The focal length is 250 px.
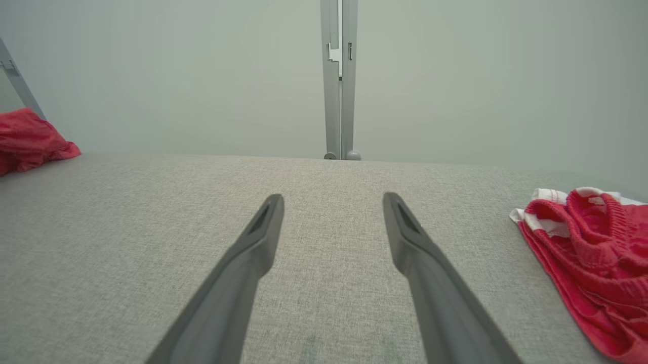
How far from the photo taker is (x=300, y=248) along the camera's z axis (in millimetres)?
212

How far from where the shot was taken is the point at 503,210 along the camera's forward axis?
254 mm

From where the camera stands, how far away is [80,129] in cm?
71.7

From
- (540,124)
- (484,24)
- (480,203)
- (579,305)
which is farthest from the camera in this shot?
(540,124)

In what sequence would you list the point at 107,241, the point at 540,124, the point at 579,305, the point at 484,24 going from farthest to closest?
1. the point at 540,124
2. the point at 484,24
3. the point at 107,241
4. the point at 579,305

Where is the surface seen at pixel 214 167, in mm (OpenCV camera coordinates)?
(-148, -18, 338)

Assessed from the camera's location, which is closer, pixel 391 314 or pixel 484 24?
pixel 391 314

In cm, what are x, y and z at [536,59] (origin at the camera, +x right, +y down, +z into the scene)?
(41.0, -23.4, 46.3)

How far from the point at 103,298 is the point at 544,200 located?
0.353 meters

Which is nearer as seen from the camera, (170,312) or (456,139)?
(170,312)

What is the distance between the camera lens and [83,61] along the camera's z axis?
61.0cm

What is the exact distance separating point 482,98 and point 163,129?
2.565ft

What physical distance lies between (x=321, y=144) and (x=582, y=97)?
0.552 meters

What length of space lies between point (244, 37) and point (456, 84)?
45.4 cm

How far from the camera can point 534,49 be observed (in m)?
0.456

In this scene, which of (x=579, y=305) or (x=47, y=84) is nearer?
(x=579, y=305)

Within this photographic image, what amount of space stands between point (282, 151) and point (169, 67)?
330mm

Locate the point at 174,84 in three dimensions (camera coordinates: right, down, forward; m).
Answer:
(-0.366, -0.236, 0.604)

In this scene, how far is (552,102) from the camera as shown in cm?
49.4

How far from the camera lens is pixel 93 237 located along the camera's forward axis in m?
0.225

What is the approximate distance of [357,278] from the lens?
0.187m

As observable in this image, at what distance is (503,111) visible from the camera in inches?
20.41

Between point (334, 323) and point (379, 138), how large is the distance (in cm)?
49.0
